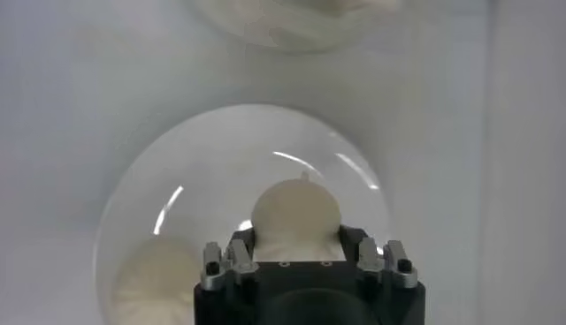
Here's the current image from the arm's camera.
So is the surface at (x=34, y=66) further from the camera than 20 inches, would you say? no
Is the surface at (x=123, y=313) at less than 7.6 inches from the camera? no
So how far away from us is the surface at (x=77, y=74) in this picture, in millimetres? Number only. 284
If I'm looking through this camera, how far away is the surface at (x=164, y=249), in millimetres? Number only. 298
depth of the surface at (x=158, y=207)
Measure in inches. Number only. 11.6
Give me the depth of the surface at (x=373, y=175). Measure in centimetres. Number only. 34.9
